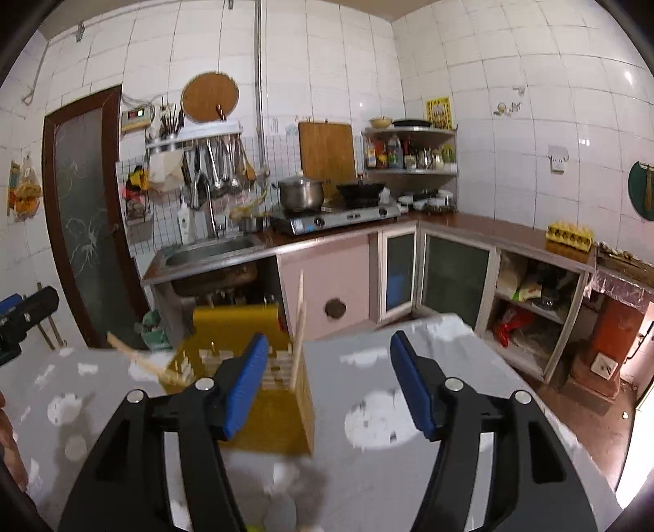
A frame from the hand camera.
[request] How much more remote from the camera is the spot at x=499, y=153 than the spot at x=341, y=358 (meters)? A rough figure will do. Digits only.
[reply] 0.9
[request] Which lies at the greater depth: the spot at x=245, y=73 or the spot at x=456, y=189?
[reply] spot at x=456, y=189
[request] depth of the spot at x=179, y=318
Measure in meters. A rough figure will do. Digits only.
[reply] 1.2
